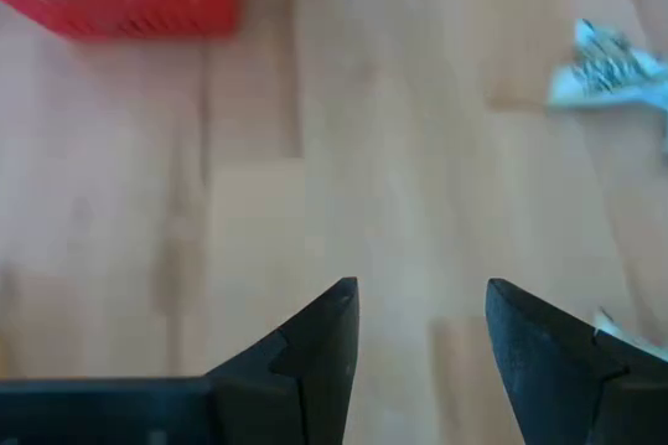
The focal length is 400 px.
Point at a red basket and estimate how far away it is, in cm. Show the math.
Position in the image: (82, 17)
Endpoints: (32, 18), (236, 18)
Span in the image = 236 - 32 = 204 px
Real span ≈ 8.9 cm
Distance from the camera = focal length × real span / span in the image = 400 × 8.9 / 204 = 17.5 cm
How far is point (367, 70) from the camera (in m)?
0.20
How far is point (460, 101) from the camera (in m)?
0.19
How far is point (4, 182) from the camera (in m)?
0.18
